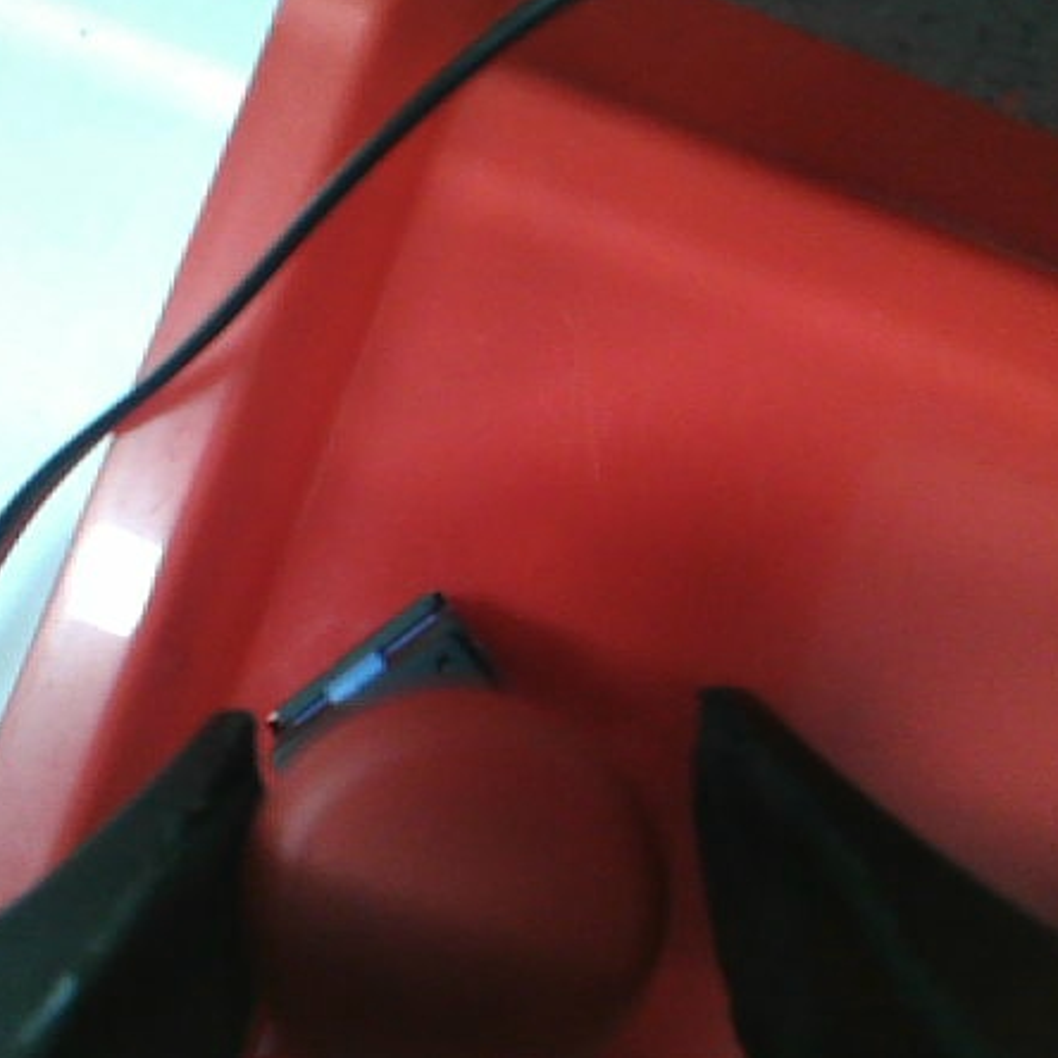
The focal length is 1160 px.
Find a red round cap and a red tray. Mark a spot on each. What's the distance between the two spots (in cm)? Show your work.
Red round cap: at (456, 899), depth ~ 9.9 cm
Red tray: at (735, 358), depth ~ 18.5 cm
Offset across the image ~ 6.9 cm
Depth offset = 18.5 - 9.9 = 8.6 cm
Total distance = sqrt(offset across the image**2 + depth offset**2) = sqrt(6.9**2 + 8.6**2) = 11.0 cm
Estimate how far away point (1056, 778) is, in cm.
18.6
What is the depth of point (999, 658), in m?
0.19
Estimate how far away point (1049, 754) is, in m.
0.19
